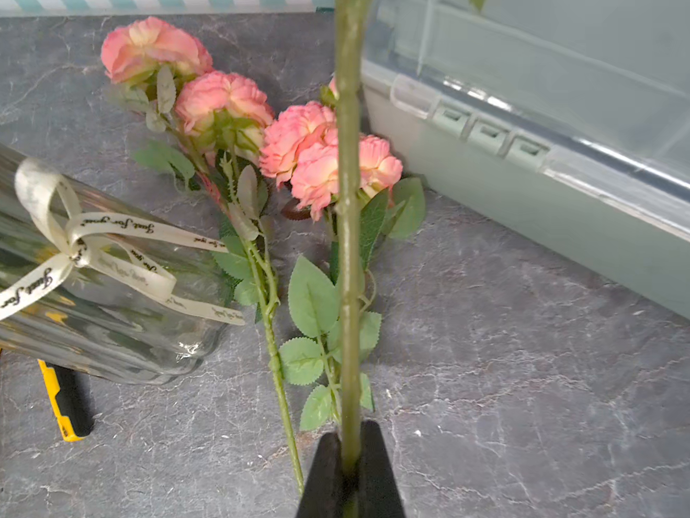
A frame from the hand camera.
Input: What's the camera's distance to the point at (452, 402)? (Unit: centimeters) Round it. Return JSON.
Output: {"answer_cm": 24}
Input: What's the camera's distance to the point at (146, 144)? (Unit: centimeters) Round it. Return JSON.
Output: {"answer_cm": 33}
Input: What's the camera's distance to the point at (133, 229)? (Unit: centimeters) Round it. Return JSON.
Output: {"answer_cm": 15}
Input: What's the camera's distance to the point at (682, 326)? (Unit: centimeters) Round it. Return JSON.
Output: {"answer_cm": 25}
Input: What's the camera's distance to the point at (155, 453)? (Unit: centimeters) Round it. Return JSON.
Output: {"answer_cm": 24}
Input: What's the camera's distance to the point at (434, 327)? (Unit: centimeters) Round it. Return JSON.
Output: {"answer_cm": 26}
